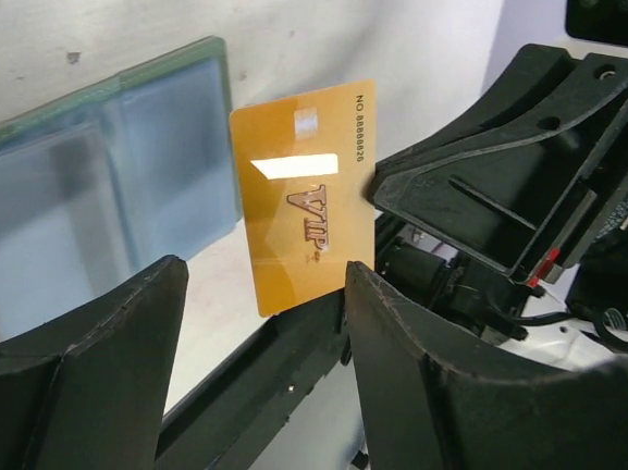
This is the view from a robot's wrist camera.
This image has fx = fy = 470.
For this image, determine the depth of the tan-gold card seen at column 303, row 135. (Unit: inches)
6.5 inches.
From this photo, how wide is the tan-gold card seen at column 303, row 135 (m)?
0.046 meters.
